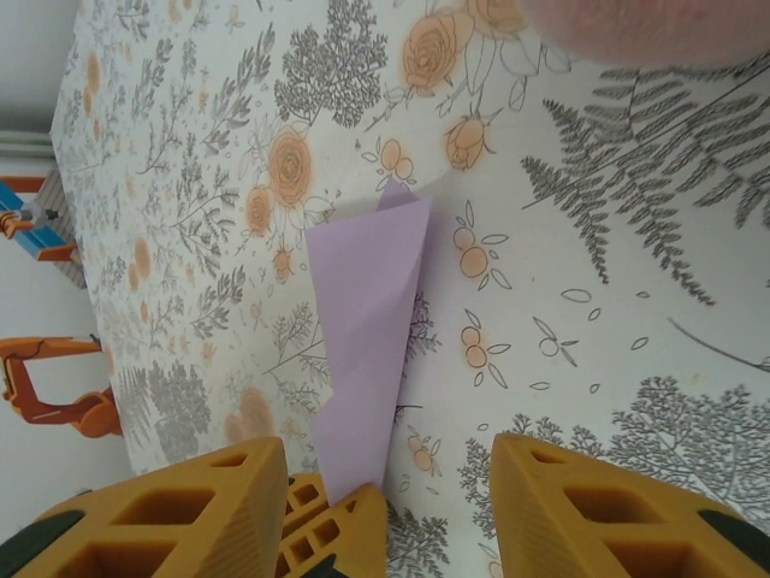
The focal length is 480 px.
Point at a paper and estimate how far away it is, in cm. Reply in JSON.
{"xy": [365, 258], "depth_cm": 20.6}
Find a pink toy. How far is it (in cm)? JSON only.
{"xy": [638, 33], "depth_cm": 7.6}
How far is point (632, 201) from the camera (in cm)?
13.8
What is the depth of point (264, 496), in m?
0.080
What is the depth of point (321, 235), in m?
0.218
